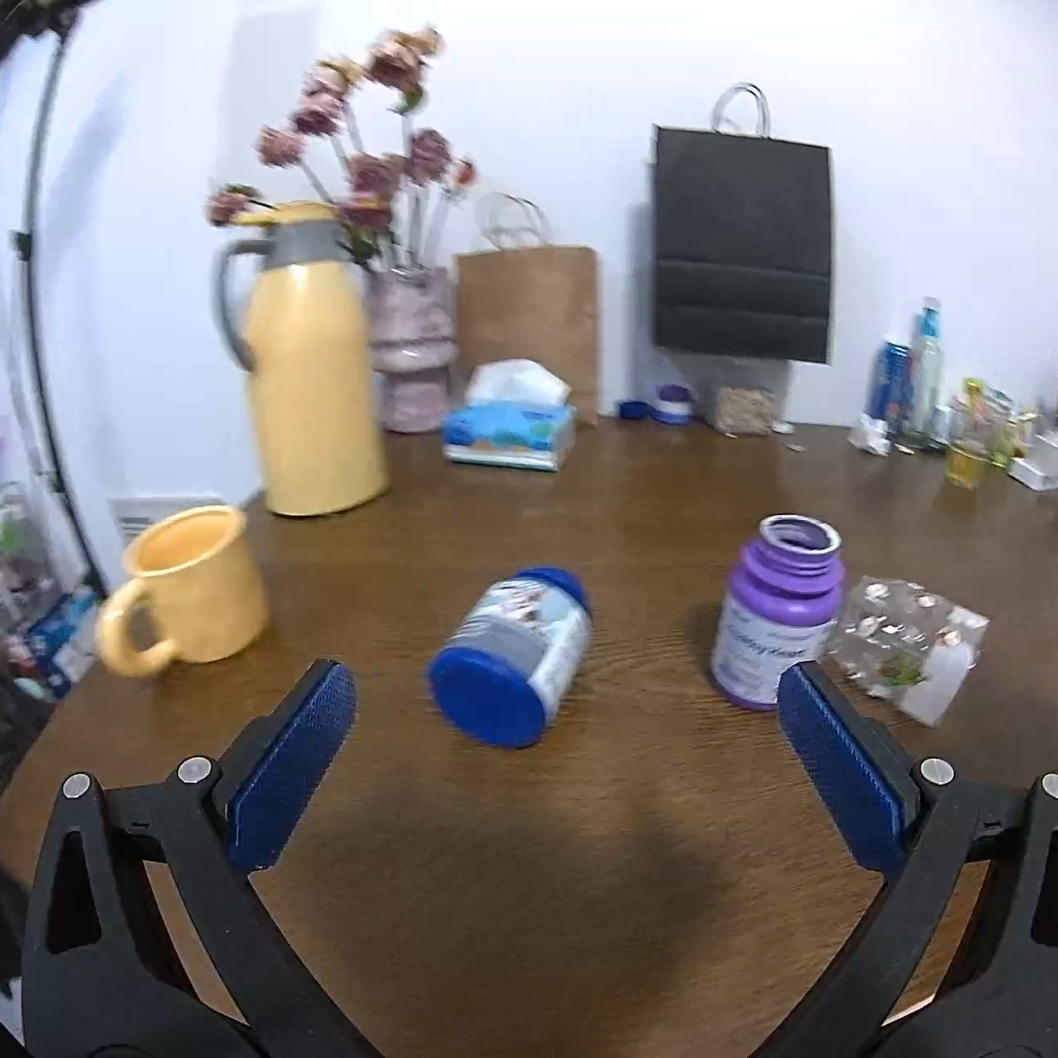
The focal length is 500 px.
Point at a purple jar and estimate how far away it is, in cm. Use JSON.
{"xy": [782, 604], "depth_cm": 22.7}
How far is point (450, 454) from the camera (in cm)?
58.6
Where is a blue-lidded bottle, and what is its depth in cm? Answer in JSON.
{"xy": [502, 677], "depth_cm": 21.0}
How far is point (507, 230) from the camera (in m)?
0.67
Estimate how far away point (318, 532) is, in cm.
43.9
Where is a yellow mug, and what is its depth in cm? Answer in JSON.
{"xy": [194, 570], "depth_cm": 24.7}
